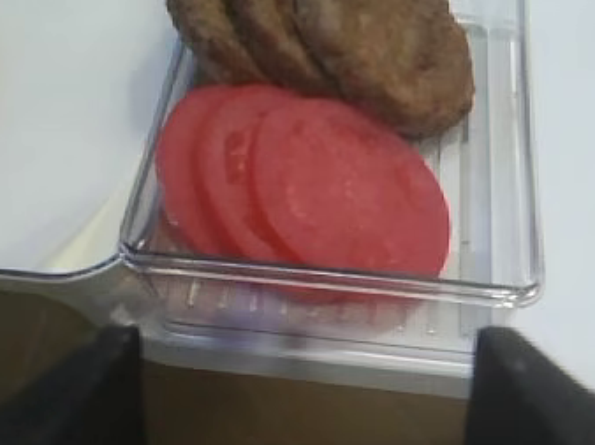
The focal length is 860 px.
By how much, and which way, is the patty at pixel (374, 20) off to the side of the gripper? Right by 2.6 centimetres
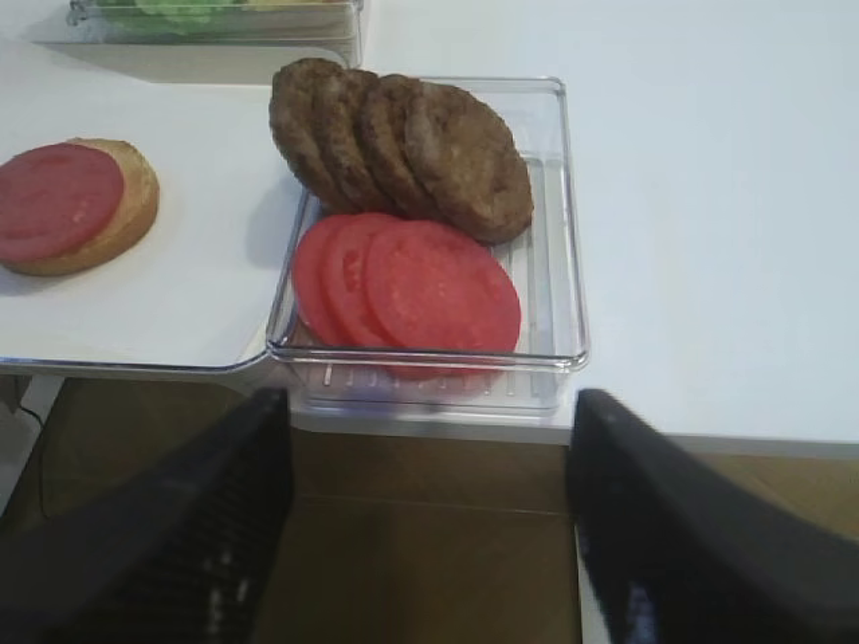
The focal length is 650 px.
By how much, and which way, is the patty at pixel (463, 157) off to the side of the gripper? Right by 1.8 centimetres
